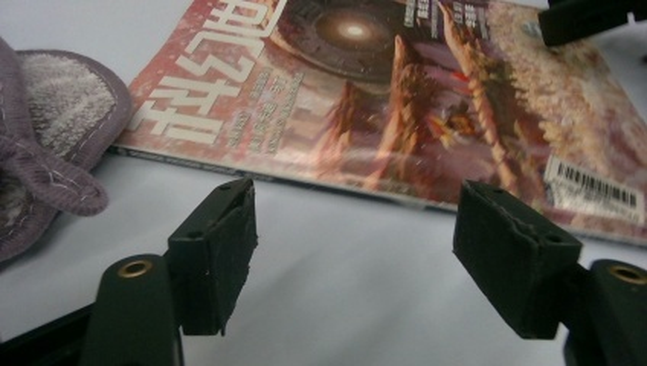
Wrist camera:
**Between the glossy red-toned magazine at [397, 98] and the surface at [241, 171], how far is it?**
89 millimetres.

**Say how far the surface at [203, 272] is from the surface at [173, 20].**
204 millimetres.

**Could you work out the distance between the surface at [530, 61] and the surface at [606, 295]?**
198 millimetres.

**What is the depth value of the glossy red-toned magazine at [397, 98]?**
172 millimetres.

